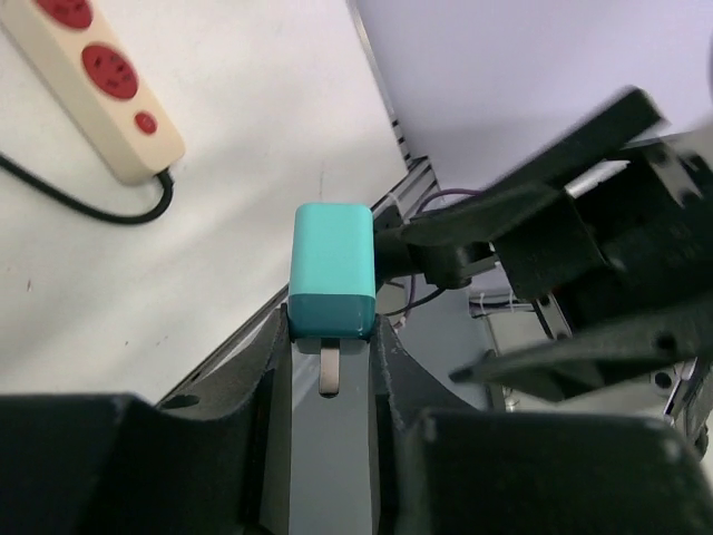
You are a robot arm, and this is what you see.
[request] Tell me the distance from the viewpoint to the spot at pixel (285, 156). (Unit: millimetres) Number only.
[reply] 456
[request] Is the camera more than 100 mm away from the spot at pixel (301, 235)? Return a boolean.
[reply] True
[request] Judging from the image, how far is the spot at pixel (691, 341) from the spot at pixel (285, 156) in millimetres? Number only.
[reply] 384
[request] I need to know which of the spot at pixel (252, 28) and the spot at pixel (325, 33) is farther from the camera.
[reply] spot at pixel (325, 33)
